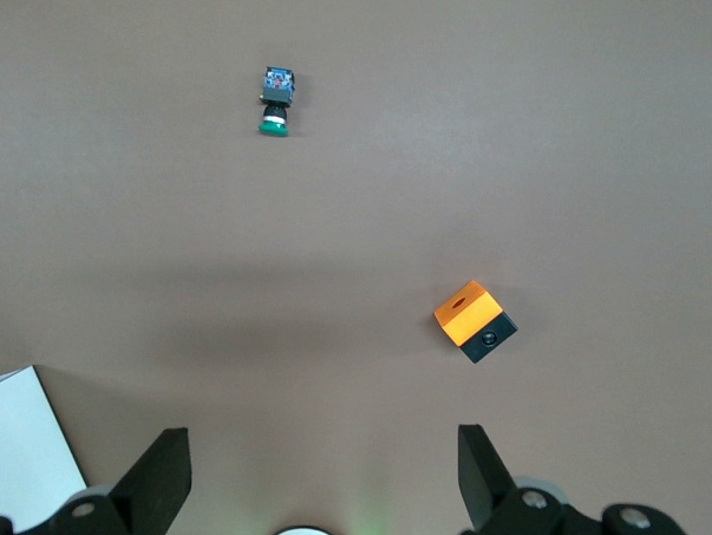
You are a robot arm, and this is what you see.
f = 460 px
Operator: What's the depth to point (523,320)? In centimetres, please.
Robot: 65 cm
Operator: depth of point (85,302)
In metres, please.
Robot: 0.65 m
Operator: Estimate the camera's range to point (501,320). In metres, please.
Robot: 0.57 m
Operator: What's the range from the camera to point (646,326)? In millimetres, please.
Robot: 644 mm
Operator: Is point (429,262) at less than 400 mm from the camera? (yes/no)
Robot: no
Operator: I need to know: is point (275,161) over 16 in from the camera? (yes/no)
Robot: yes
